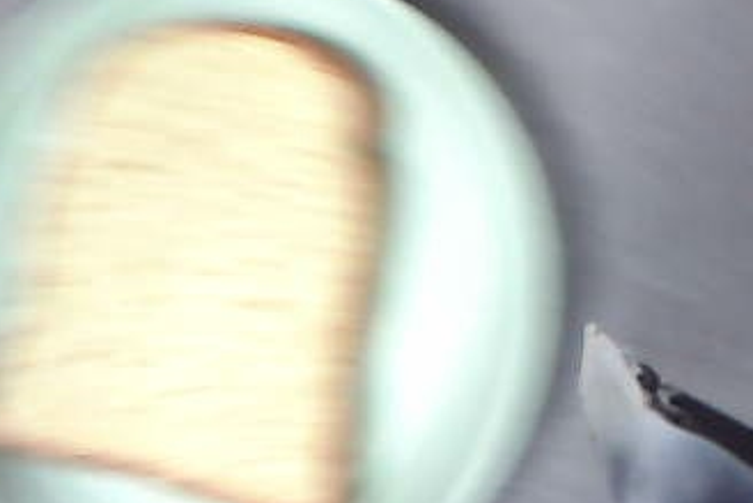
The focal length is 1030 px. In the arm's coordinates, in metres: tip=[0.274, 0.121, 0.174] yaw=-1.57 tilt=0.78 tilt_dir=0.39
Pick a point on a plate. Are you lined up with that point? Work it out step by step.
Plate: at (497, 230)
Where the gripper would land if it went straight down: (450, 467)
Gap right in the image ~ 0.019 m
Gap up in the image ~ 0.060 m
Image right, in the arm's axes = (cos(yaw), sin(yaw)) = (cos(-1.57), sin(-1.57)) = (0.001, -1.000)
Image up, in the arm's axes = (-sin(yaw), cos(yaw)) = (1.000, 0.001)
Move = gap right * image right + gap up * image up = 0.019 * (0.001, -1.000) + 0.060 * (1.000, 0.001) = (0.060, -0.019) m
New position = tip + move = (0.274, 0.121) + (0.060, -0.019) = (0.334, 0.102) m
Distance to move = sqrt(0.060**2 + (-0.019)**2) = 0.063 m
Lined up (within 0.02 m)? 0.063 >= 0.02, so no
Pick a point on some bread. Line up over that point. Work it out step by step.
Bread: at (198, 267)
Where the gripper would land if it went straight down: (450, 467)
Gap right in the image ~ -0.065 m
Gap up in the image ~ 0.055 m
Image right, in the arm's axes = (cos(yaw), sin(yaw)) = (cos(-1.57), sin(-1.57)) = (0.001, -1.000)
Image up, in the arm's axes = (-sin(yaw), cos(yaw)) = (1.000, 0.001)
Move = gap right * image right + gap up * image up = -0.065 * (0.001, -1.000) + 0.055 * (1.000, 0.001) = (0.055, 0.065) m
New position = tip + move = (0.274, 0.121) + (0.055, 0.065) = (0.329, 0.186) m
Distance to move = sqrt(0.055**2 + 0.065**2) = 0.085 m
Already lined up (within 0.02 m)? 0.085 >= 0.02, so no
